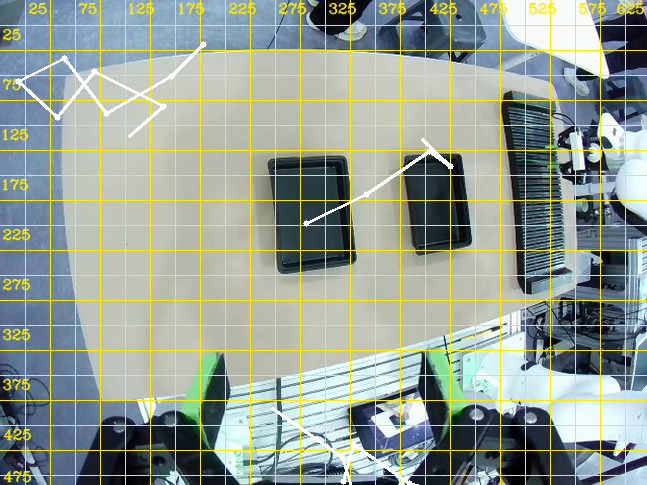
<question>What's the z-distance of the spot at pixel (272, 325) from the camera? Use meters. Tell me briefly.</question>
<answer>0.623 m.</answer>
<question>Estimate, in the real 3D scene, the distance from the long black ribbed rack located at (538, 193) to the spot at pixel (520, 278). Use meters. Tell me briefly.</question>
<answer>Straight line: 0.213 m.</answer>
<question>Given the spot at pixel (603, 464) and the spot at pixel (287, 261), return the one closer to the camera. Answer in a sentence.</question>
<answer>The spot at pixel (287, 261) sits closer.</answer>
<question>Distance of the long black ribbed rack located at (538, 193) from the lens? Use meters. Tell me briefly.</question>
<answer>About 0.777 m from the camera.</answer>
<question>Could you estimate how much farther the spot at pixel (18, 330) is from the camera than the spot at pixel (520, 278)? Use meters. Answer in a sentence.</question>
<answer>The spot at pixel (18, 330) is 0.381 m farther back.</answer>
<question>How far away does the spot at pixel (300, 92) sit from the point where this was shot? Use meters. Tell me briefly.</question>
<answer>Estimated at 0.620 m.</answer>
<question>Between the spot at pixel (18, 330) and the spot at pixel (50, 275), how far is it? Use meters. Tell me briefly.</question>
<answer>Somewhere around 0.329 m.</answer>
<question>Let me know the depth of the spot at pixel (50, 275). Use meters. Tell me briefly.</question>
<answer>Somewhere near 1.211 m.</answer>
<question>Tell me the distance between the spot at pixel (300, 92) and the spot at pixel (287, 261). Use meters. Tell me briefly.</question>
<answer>approx 0.306 m</answer>
